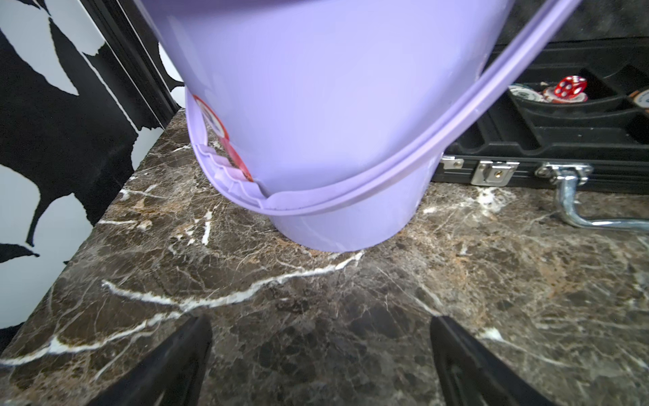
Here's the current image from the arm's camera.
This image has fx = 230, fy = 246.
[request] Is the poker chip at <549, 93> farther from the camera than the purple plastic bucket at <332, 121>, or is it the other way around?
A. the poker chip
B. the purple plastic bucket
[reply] A
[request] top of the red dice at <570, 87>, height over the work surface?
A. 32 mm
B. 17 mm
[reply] A
